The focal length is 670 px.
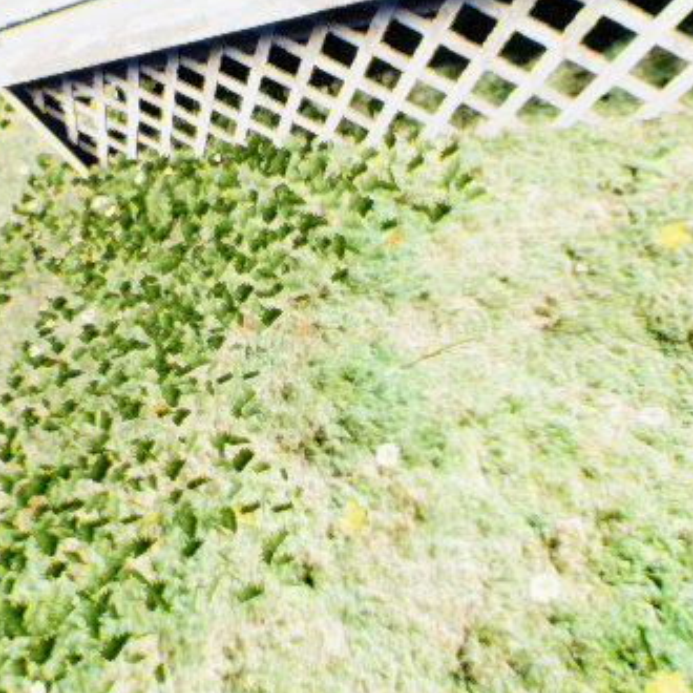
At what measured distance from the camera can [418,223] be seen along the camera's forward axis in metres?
2.99

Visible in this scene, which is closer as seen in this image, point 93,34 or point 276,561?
point 276,561

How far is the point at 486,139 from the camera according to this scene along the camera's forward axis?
10.2ft

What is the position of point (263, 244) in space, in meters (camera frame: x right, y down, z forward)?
(-0.42, -0.49, 3.29)

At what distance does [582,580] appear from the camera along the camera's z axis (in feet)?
6.37

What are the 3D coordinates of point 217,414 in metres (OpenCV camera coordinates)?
(-0.55, 0.29, 2.76)

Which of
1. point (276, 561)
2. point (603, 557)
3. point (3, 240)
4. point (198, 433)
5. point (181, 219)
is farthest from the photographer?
point (3, 240)

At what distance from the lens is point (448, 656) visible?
198 cm

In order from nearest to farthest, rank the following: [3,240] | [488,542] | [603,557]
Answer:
[603,557]
[488,542]
[3,240]

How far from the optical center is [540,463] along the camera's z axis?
218 cm

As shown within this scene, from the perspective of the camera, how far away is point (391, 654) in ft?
6.64

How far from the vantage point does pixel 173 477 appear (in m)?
2.67

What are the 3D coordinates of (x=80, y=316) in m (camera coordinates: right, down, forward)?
(-1.53, -0.17, 3.70)

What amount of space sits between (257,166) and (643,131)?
1883mm

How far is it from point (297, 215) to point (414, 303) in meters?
0.93

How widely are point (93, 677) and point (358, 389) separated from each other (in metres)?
1.43

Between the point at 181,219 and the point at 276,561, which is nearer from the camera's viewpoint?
the point at 276,561

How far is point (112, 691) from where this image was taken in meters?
2.21

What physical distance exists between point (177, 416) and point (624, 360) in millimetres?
1740

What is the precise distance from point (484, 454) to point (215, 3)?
2098 millimetres

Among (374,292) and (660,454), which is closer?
(660,454)

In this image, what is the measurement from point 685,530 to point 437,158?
192cm

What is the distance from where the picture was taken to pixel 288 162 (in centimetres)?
359
